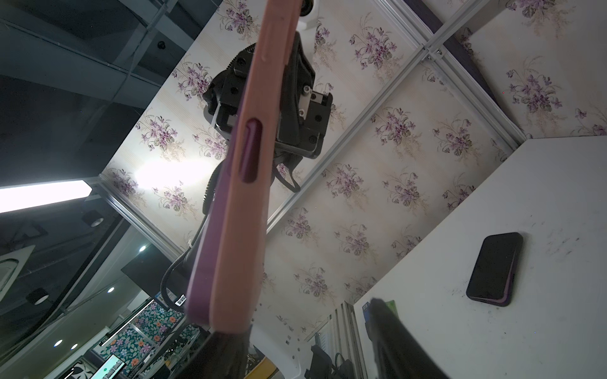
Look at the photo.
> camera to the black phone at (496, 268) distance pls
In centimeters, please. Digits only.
41.6
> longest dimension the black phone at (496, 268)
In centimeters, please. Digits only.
15.0
